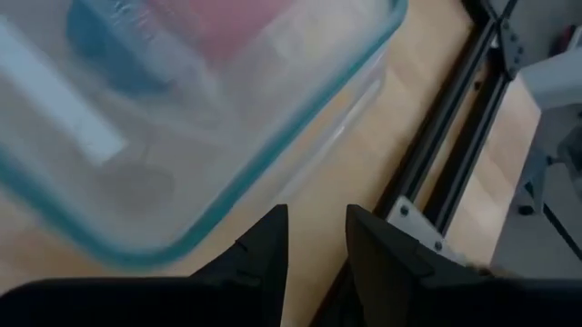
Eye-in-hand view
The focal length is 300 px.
[request] how should the end effector move to reach the red-pink roll @ column 227, row 18, relative to itself
[reply] I'd say 59 mm to the left, 81 mm up and 144 mm forward.
[request] Along the hand's up/down axis, how far is the blue bandage @ column 110, row 45 from the gripper's pointing line?
[reply] Approximately 61 mm up.
[request] How far into the scene is the blue bandage @ column 110, row 45, counting from the camera?
[reply] I'd estimate 182 mm.
